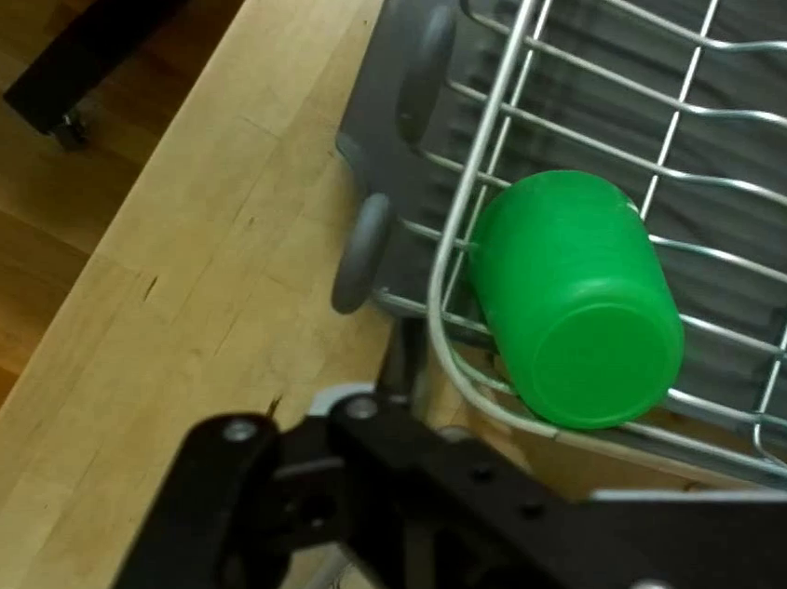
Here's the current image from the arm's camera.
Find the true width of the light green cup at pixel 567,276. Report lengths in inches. 2.4
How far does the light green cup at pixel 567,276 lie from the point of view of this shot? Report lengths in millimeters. 213
